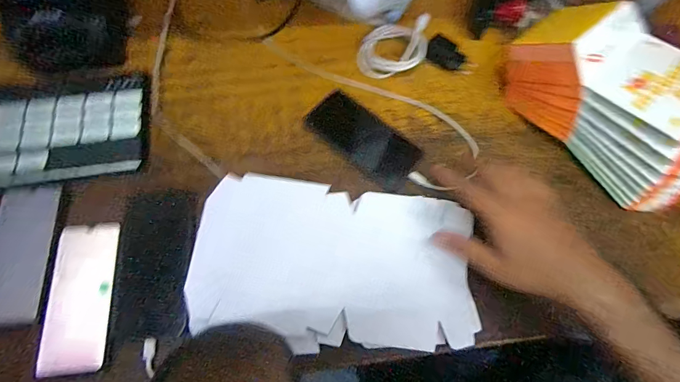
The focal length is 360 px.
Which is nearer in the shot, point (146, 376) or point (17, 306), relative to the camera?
point (146, 376)

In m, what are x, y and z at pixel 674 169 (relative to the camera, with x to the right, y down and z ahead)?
(0.366, -0.024, 0.395)

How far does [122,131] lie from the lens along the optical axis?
0.491 metres

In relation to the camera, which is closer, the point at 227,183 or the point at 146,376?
the point at 146,376

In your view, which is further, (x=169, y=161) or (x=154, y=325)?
(x=169, y=161)

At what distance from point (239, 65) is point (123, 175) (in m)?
0.224

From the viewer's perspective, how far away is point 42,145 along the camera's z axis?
1.569ft

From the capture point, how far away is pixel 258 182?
45.9 cm

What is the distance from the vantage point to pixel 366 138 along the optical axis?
0.498 meters

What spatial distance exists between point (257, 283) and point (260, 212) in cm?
8.4

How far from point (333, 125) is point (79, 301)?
1.199 feet

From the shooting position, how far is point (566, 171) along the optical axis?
0.486m

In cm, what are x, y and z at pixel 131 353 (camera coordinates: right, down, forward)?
(-22.1, 17.2, 38.2)

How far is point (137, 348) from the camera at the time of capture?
38.5cm

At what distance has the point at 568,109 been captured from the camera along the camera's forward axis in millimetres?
452

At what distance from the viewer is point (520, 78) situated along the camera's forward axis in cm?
48.3

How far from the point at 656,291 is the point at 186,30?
72.4cm

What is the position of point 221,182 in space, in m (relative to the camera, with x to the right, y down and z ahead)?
(-0.147, -0.011, 0.448)

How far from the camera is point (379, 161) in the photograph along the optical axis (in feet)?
1.609

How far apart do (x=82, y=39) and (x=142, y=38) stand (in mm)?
75

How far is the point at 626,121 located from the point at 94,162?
651mm
